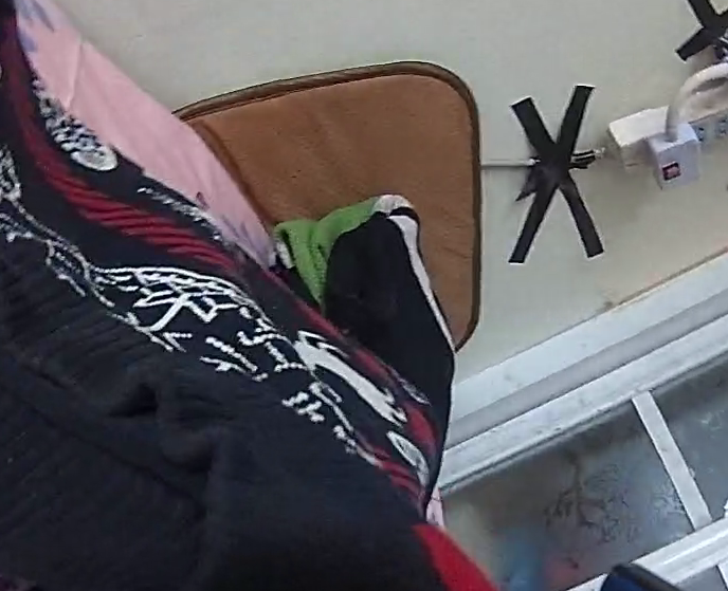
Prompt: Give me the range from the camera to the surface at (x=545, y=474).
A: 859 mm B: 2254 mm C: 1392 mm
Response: A

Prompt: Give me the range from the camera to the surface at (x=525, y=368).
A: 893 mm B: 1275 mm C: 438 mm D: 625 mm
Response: A

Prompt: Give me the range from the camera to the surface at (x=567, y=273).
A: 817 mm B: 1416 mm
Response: A

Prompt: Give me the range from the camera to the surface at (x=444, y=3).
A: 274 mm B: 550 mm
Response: B

